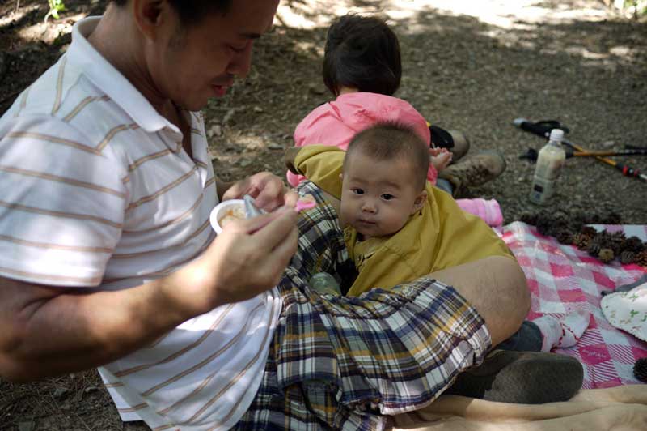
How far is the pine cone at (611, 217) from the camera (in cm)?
352.3
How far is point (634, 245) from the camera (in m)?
3.168
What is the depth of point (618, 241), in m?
3.205
